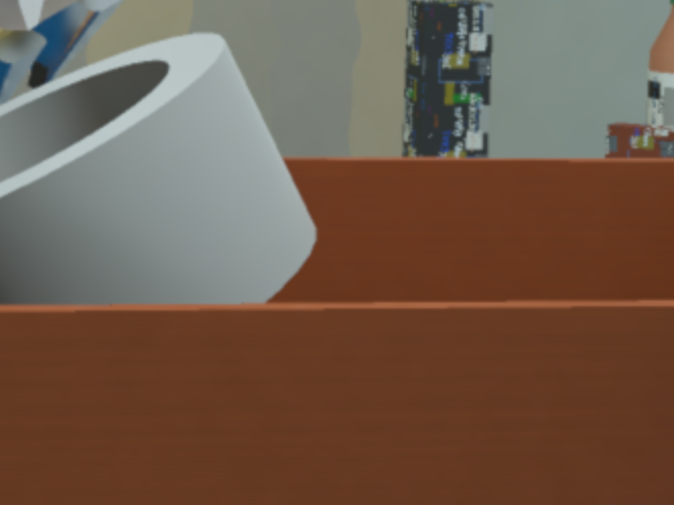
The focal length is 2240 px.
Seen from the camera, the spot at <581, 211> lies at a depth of 24.4 in.
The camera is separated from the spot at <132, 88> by 20.6 in.
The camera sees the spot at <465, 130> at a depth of 91.4 in.
